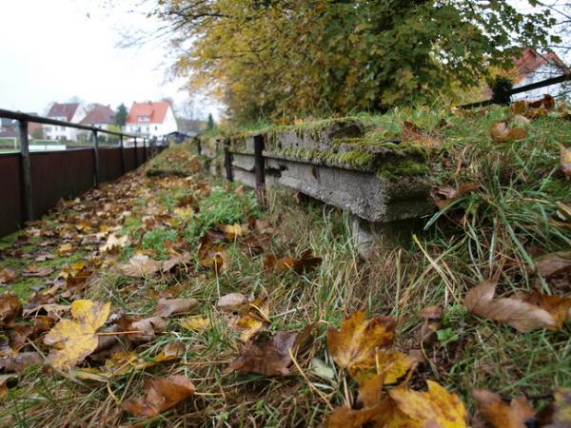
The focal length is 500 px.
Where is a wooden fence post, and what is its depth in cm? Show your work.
Location: (26, 172)
Endpoints: (23, 121), (29, 221)
Size in pixels = sqrt((29 - 23)**2 + (221 - 121)**2) = 100 px
True size ~ 98.7 cm
Depth = focal length * true size / size in pixels = 500 * 98.7 / 100 = 493.5 cm
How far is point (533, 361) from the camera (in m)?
1.83
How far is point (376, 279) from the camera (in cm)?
229.5
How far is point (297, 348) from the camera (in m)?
2.09
